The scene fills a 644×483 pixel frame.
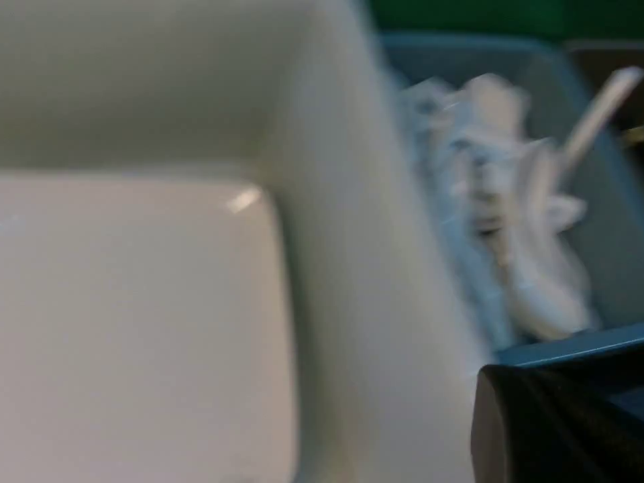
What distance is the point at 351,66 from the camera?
409 millimetres

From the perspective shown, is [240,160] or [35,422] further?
[240,160]

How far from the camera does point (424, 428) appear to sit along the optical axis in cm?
33.0

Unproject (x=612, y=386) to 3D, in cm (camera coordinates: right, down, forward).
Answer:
(23.5, 11.8, 50.4)

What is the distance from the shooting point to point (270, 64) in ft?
1.463

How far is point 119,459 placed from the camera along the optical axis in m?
0.362

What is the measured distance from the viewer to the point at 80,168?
463mm

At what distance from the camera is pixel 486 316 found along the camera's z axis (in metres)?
0.468

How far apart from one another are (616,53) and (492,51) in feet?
0.500

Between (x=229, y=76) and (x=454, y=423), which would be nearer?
(x=454, y=423)

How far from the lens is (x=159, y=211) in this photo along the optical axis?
17.75 inches

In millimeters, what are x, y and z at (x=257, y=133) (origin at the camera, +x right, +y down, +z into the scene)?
(-53, -88, 496)

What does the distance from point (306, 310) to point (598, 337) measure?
0.202m

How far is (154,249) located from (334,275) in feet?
0.437

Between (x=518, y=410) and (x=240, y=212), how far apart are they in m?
0.380

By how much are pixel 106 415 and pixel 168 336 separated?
0.211 feet

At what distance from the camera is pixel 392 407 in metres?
0.357

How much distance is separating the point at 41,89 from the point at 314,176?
19.3 cm

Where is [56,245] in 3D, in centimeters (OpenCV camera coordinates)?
(-18.6, 0.3, 41.7)

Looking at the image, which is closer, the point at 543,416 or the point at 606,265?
the point at 543,416

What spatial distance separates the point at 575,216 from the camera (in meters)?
0.511

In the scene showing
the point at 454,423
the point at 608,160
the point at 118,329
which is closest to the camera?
the point at 454,423

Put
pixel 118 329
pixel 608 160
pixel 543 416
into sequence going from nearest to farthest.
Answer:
1. pixel 543 416
2. pixel 118 329
3. pixel 608 160
